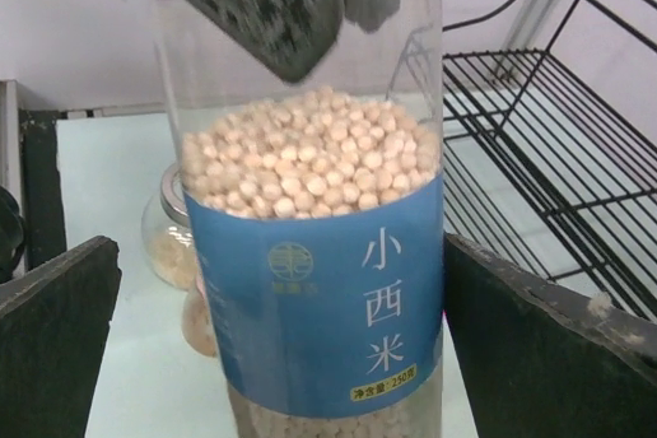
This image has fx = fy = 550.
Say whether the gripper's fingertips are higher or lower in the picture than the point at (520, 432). higher
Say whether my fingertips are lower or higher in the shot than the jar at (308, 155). lower
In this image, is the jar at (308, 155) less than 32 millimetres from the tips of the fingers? no
